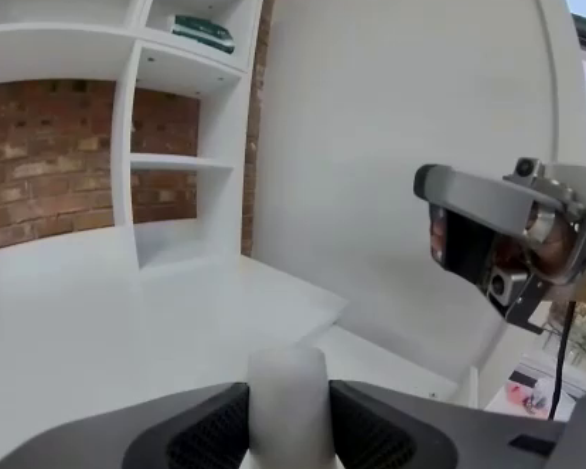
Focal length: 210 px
Operator: Does the cylinder seen at (289,407) fall at a range of less than 0.04 metres from the camera? Answer yes or no.
Robot: no
Operator: I need to know: is the spot at pixel (340,131) over 0.39 metres from the camera? Answer yes or no.
Robot: yes
Operator: Tell me if the spot at pixel (115,170) is beyond 0.2 metres from the camera. Answer yes or no.
Robot: yes
Operator: What is the distance between the camera and the spot at pixel (350,296)? In meters, please.
Robot: 0.769 metres
